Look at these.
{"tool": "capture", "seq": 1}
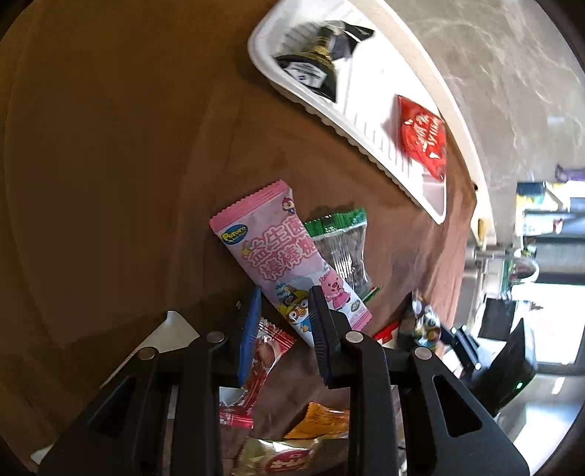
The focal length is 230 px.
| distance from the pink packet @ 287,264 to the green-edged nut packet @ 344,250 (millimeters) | 49 |
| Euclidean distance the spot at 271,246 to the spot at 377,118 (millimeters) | 177 |
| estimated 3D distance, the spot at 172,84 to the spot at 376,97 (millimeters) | 202 |
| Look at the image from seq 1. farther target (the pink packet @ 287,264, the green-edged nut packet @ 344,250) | green-edged nut packet |
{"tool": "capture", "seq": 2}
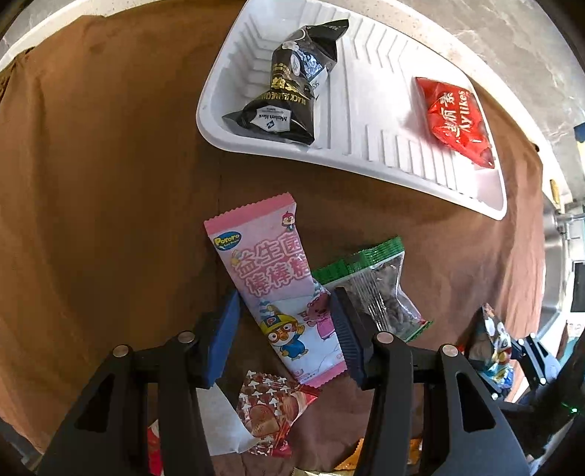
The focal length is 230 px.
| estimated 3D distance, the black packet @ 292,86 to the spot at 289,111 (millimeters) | 18 |
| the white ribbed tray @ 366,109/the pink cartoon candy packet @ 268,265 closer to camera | pink cartoon candy packet |
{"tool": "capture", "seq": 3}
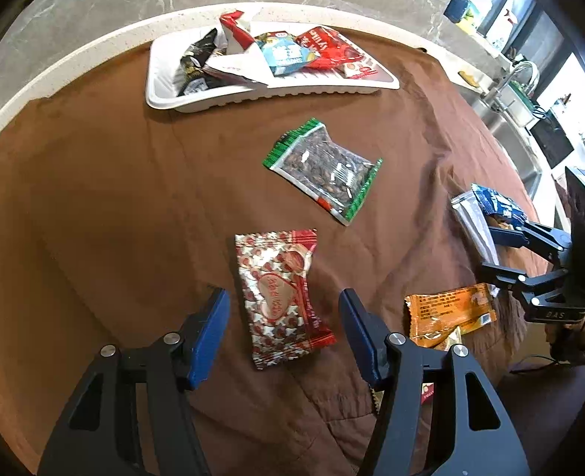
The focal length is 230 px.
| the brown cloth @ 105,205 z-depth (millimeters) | 123 |
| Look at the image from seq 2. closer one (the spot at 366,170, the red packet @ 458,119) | spot at 366,170 |
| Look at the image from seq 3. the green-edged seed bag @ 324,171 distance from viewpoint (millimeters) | 161 |
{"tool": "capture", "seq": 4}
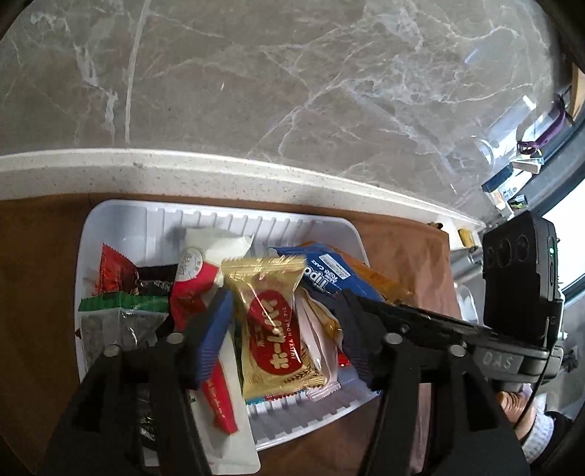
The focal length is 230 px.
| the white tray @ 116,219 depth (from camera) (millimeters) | 142 |
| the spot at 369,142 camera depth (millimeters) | 204 |
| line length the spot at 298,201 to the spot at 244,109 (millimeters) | 121 |
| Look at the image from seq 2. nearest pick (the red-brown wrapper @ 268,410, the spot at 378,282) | red-brown wrapper @ 268,410 |
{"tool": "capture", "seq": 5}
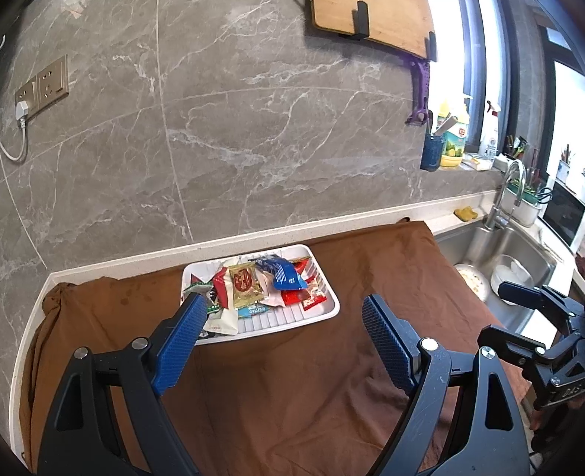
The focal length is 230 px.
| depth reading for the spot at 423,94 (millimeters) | 395 |
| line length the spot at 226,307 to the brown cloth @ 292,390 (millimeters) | 163 |
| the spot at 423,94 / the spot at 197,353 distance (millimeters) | 701 |
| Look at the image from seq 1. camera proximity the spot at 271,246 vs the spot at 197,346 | spot at 197,346 |
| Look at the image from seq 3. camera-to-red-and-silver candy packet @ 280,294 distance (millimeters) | 126 |
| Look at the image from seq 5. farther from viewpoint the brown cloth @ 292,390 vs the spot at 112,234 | spot at 112,234 |
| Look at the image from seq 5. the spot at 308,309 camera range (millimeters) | 402 |
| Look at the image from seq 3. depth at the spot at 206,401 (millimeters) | 100 |
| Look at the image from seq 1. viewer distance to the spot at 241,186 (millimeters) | 118 |
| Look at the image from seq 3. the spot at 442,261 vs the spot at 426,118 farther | spot at 426,118 |
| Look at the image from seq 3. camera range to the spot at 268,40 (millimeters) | 165 |
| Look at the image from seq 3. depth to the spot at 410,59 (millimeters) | 337 |
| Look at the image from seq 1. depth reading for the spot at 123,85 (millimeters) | 72 |
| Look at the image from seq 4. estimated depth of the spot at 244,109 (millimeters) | 141 |
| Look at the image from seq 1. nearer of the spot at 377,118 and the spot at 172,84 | spot at 172,84 |
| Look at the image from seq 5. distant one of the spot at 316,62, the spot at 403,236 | spot at 403,236 |
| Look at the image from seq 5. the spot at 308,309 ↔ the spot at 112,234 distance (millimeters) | 432 |
